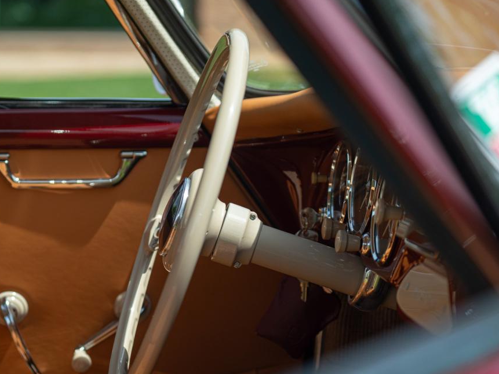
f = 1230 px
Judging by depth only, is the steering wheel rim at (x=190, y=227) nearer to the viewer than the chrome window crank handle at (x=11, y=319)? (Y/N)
Y.

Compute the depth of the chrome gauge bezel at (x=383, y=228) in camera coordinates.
About 1183 mm.

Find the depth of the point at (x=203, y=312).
About 1646 mm.

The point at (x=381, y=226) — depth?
About 1187 mm.

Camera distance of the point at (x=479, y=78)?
About 959 mm.

